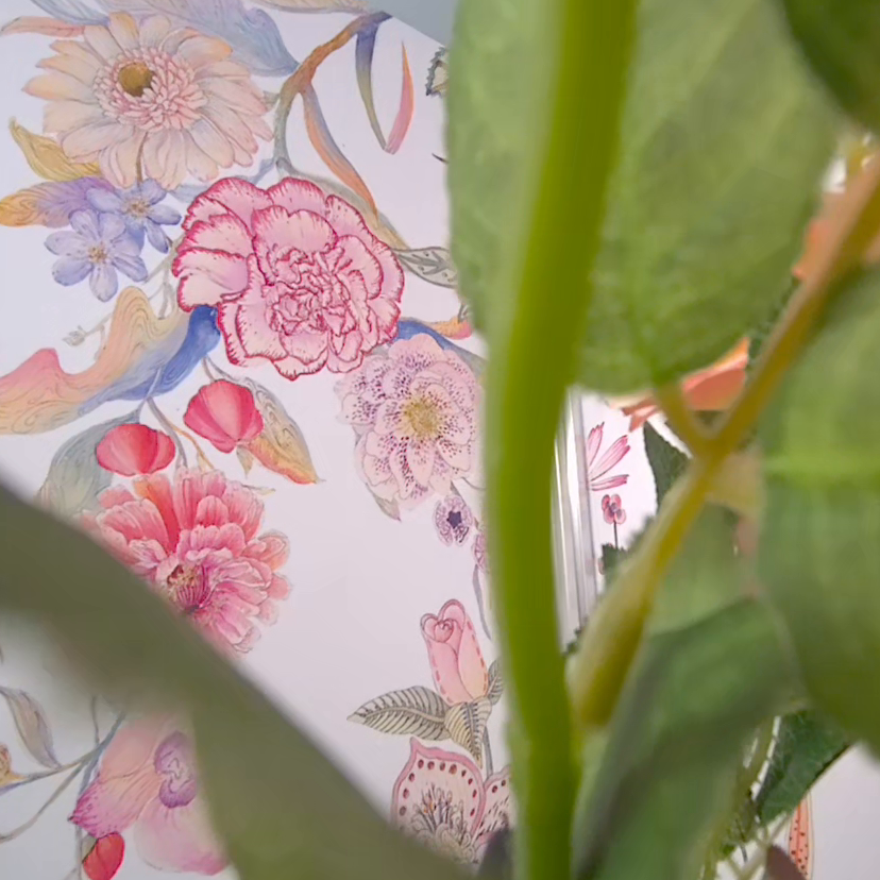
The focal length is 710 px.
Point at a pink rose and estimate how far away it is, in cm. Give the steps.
Location: (449, 628)
Edge pixels: (439, 612), (470, 701)
Size in pixels = sqrt((470 - 439)**2 + (701 - 612)**2) = 94 px
Real size ~ 6.3 cm
Distance from the camera = focal length * real size / size in pixels = 710 * 6.3 / 94 = 47.6 cm
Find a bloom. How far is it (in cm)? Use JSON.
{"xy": [286, 261], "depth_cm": 49.9}
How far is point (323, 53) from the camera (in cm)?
56.0
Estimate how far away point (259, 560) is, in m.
0.44
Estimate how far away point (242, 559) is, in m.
0.44
